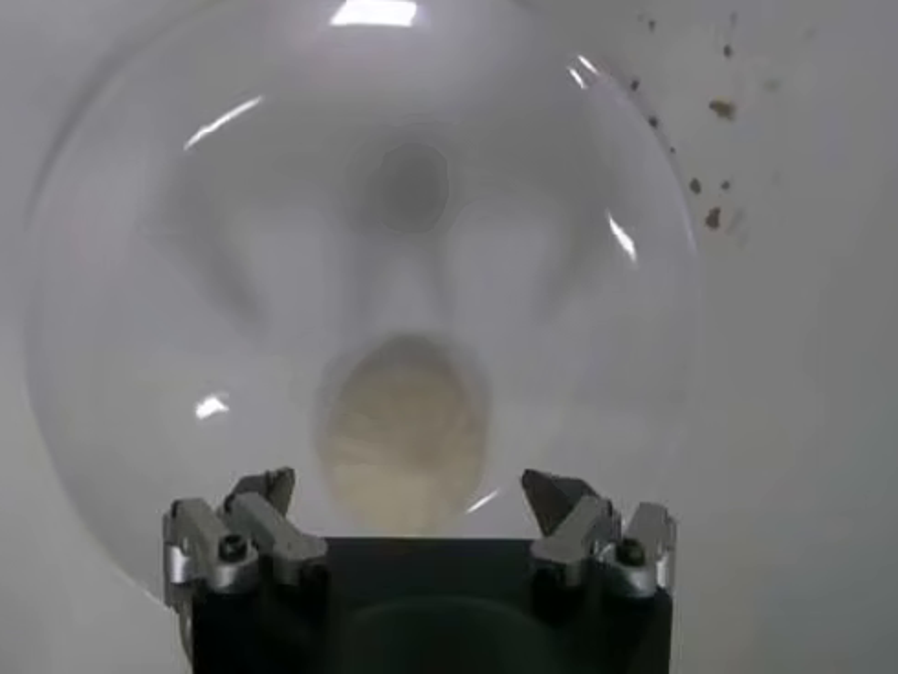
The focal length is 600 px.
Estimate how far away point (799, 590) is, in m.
0.35
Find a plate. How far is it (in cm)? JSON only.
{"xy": [156, 275], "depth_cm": 27.2}
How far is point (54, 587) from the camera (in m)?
0.29
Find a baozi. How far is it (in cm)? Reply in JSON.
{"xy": [405, 433], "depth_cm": 30.3}
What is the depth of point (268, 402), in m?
0.29
